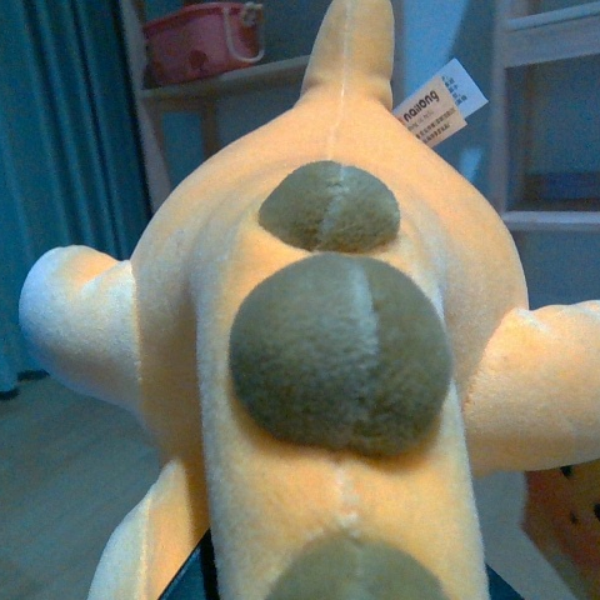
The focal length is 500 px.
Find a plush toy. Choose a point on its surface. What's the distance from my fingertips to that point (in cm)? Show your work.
Where the fingertips would meet: pixel (303, 417), depth ~ 10.0 cm
Plush toy: pixel (320, 338), depth ~ 5.4 cm
Ahead = object depth - fingertip depth = 5.4 - 10.0 = -4.6 cm
Right of the fingertips ~ -0.2 cm
Down from the fingertips ~ -1.9 cm
Straight-line distance = sqrt(ahead**2 + right**2 + down**2) = sqrt((-4.6)**2 + (-0.2)**2 + (-1.9)**2) = 5.0 cm
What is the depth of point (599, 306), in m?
0.12
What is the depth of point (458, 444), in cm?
6.1
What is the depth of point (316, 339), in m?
0.05
